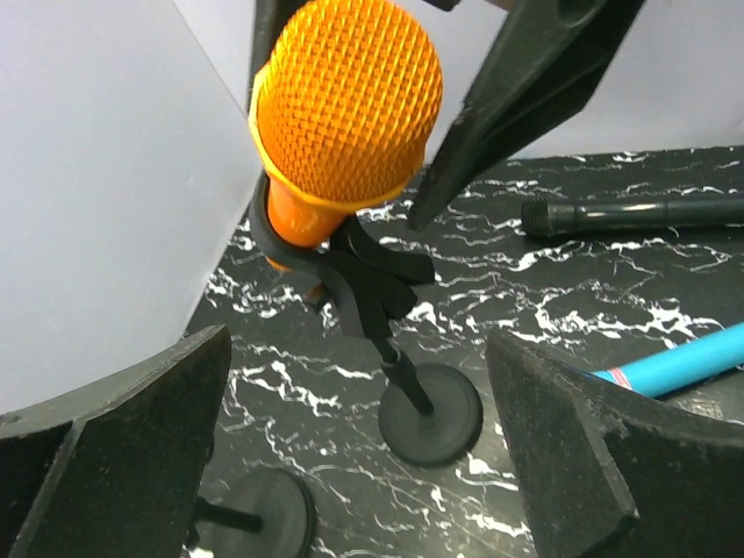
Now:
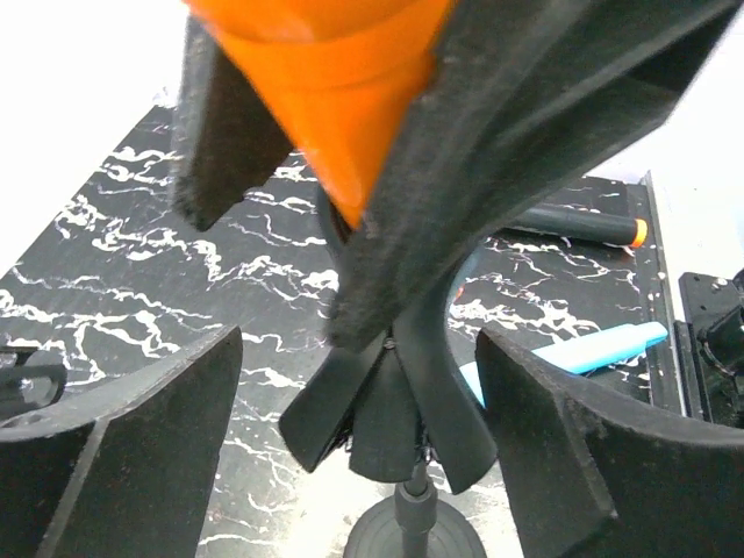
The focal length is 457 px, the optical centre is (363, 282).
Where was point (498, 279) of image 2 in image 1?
[595, 286]
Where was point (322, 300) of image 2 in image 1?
[421, 332]
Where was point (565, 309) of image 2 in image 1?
[676, 309]
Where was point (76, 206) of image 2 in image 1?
[217, 278]
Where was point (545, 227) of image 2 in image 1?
[644, 220]
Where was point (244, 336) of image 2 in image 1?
[357, 374]
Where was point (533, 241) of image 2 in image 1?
[633, 237]
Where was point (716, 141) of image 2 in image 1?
out of view
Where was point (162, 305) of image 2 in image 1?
[289, 354]
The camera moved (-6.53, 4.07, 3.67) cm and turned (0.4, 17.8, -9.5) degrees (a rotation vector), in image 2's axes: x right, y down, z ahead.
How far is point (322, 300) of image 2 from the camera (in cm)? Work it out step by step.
Match in image 1: (421, 332)
Lens distortion: small
With the camera's turn undone = (421, 332) rotated by (-0.4, -17.8, 9.5) degrees = (269, 333)
Shift in x = 269 - 322 = -53 px
Pixels from centre = 269 - 363 = -94 px
Depth = (focal length * move right - pixels from centre * move ahead) / shift = (457 * (-6.53) - (-94) * 3.67) / (-53) = (-2984.21 - (-344.98)) / (-53) = -2639.23 / (-53) = 49.8 cm
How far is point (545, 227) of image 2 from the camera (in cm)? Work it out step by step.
Match in image 1: (644, 220)
Lens distortion: small
With the camera's turn undone = (644, 220) rotated by (-0.4, -17.8, 9.5) degrees = (481, 261)
Shift in x = 481 - 545 = -64 px
Pixels from centre = 481 - 363 = 118 px
Depth = (focal length * move right - pixels from centre * move ahead) / shift = (457 * (-6.53) - 118 * 3.67) / (-64) = (-2984.21 - 433.06) / (-64) = -3417.27 / (-64) = 53.4 cm
